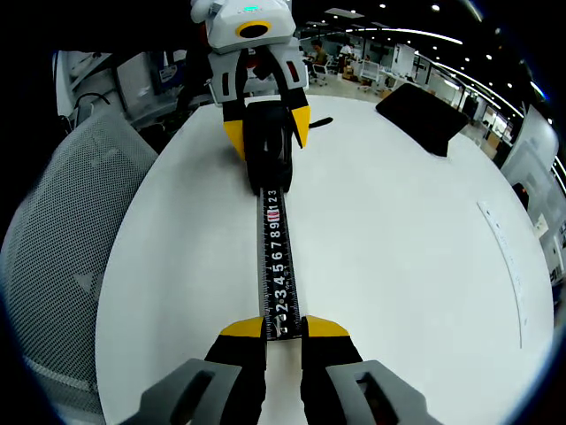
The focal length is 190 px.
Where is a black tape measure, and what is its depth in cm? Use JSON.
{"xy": [281, 314], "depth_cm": 11.7}
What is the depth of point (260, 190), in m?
0.191
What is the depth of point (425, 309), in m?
0.122
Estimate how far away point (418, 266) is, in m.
0.146
